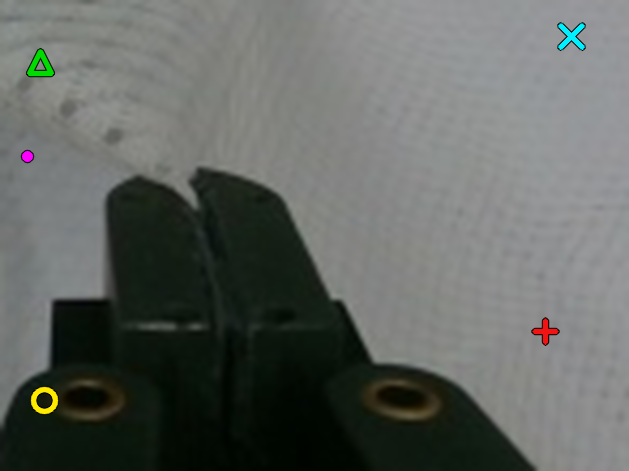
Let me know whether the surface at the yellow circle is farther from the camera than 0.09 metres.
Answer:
No.
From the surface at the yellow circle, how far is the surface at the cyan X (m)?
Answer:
~0.274 metres.
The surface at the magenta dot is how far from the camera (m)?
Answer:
~0.235 metres.
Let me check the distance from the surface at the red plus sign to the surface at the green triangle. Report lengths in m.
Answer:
~0.177 metres.
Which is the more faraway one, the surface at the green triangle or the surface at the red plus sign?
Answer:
The surface at the red plus sign.
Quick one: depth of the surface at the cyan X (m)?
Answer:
~0.315 metres.
